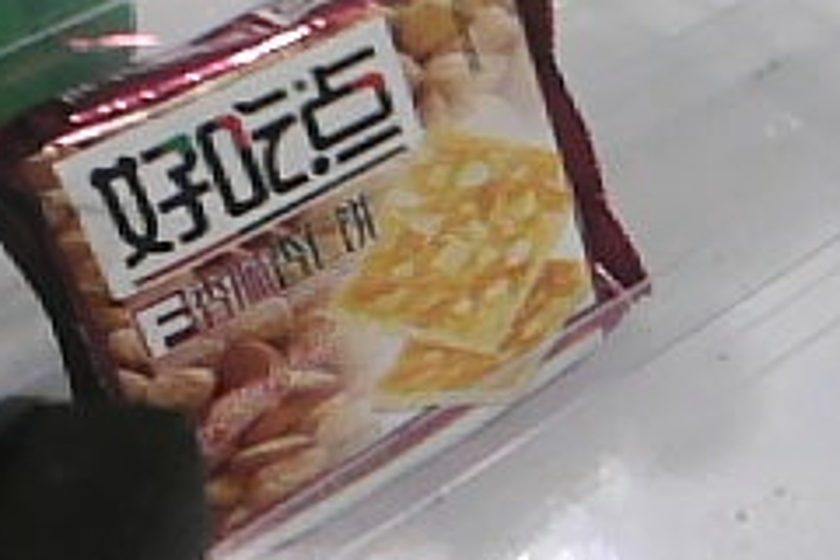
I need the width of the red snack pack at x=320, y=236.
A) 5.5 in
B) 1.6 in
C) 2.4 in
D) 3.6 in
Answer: A)
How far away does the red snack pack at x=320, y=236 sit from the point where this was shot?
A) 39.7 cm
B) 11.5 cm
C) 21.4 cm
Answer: A)
